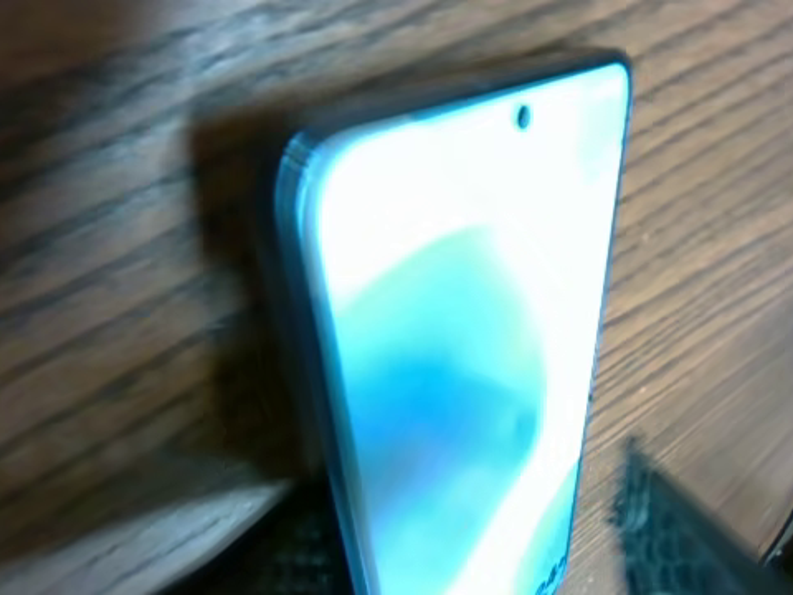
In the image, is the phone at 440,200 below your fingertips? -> no
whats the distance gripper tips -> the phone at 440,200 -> 53 millimetres
